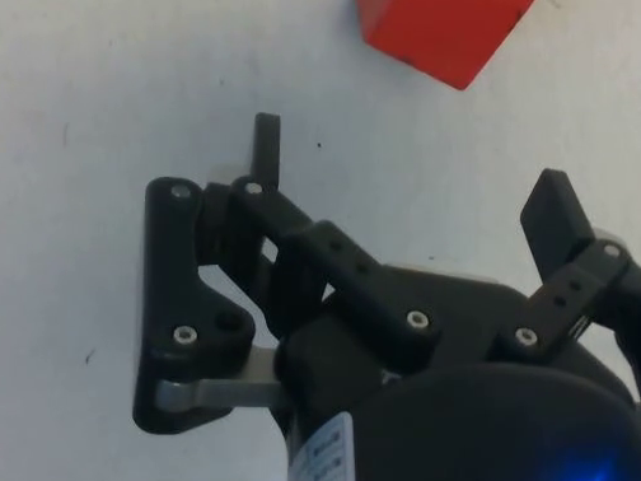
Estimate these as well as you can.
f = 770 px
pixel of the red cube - (448, 5)
